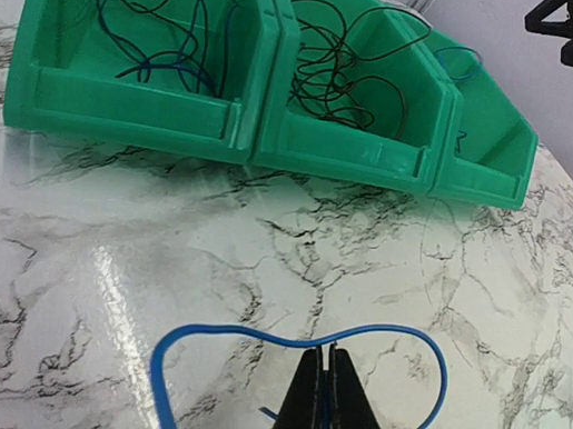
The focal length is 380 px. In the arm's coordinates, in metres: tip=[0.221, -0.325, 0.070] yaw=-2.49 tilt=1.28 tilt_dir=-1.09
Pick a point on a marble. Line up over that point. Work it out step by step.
Marble: pixel (99, 246)
Spot straight below the gripper: (252, 398)
Offset right in the picture ≈ -0.077 m
Offset up in the picture ≈ 0.049 m
Picture right, in the arm's axes = (cos(yaw), sin(yaw)) = (cos(-2.49), sin(-2.49)) = (-0.795, -0.606)
Picture up, in the arm's axes = (-sin(yaw), cos(yaw)) = (0.606, -0.795)
Move = offset right · picture right + offset up · picture up = -0.077 · (-0.795, -0.606) + 0.049 · (0.606, -0.795) = (0.091, 0.008) m
Target = tip + move = (0.221, -0.325) + (0.091, 0.008) = (0.312, -0.317) m
Distance to move = √(0.091² + 0.008²) = 0.091 m
Lined up already (within 0.02 m)? 0.091 ≥ 0.02, so no
